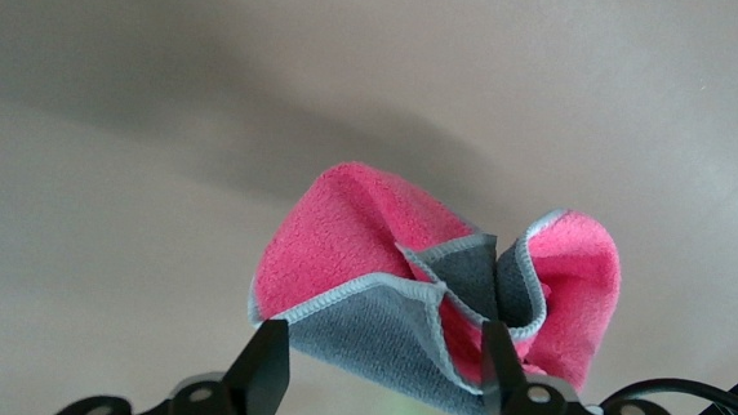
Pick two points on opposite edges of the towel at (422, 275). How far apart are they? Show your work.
Real size: about 13.3 cm
Edges: (285, 220), (597, 346)
Size in the image = sqrt((597 - 285)^2 + (346 - 220)^2) = 336 px
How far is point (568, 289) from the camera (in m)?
0.204
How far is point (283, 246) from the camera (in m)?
0.196
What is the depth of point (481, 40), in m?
0.385
